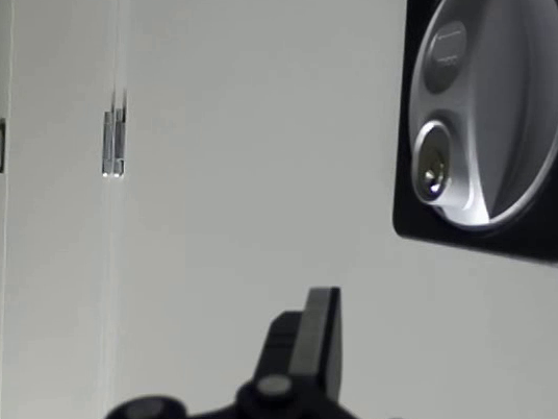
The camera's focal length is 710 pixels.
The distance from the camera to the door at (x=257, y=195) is 44 cm.
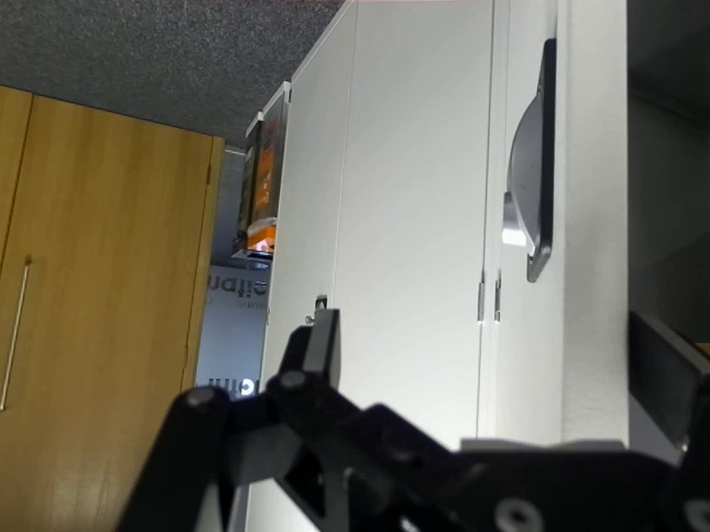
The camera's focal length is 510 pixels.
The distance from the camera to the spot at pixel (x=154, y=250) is 270 cm.
